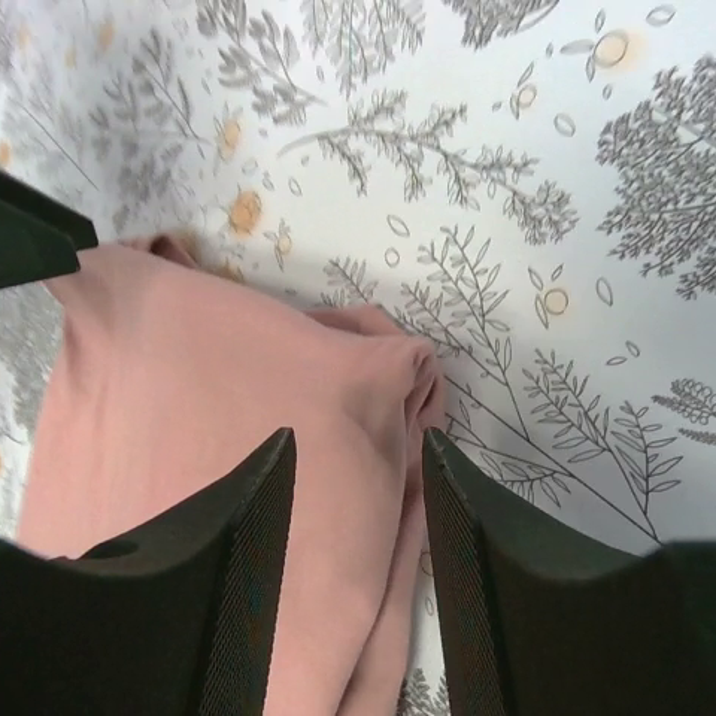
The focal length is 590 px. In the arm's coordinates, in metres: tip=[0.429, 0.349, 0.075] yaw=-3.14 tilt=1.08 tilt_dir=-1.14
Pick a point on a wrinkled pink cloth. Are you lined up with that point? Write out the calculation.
Wrinkled pink cloth: pixel (181, 366)
Going straight down, the gripper lands at: (461, 430)
Gap right in the image ~ -0.114 m
Gap up in the image ~ 0.023 m
Image right, in the arm's axes = (cos(yaw), sin(yaw)) = (cos(-3.14), sin(-3.14)) = (-1.000, -0.002)
Image up, in the arm's axes = (-sin(yaw), cos(yaw)) = (0.002, -1.000)
Move = gap right * image right + gap up * image up = -0.114 * (-1.000, -0.002) + 0.023 * (0.002, -1.000) = (0.114, -0.023) m
Goal = tip + move = (0.429, 0.349) + (0.114, -0.023) = (0.543, 0.326) m
Distance to move = sqrt(0.114**2 + (-0.023)**2) = 0.116 m
Lined up (within 0.02 m)? 0.116 >= 0.02, so no
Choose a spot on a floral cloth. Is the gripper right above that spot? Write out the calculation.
Floral cloth: pixel (582, 194)
Going straight down, the gripper lands at: (461, 430)
Gap right in the image ~ 0.041 m
Gap up in the image ~ 0.070 m
Image right, in the arm's axes = (cos(yaw), sin(yaw)) = (cos(-3.14), sin(-3.14)) = (-1.000, -0.002)
Image up, in the arm's axes = (-sin(yaw), cos(yaw)) = (0.002, -1.000)
Move = gap right * image right + gap up * image up = 0.041 * (-1.000, -0.002) + 0.070 * (0.002, -1.000) = (-0.041, -0.070) m
Goal = tip + move = (0.429, 0.349) + (-0.041, -0.070) = (0.388, 0.279) m
Distance to move = sqrt((-0.041)**2 + (-0.070)**2) = 0.081 m
Lined up (within 0.02 m)? 0.081 >= 0.02, so no
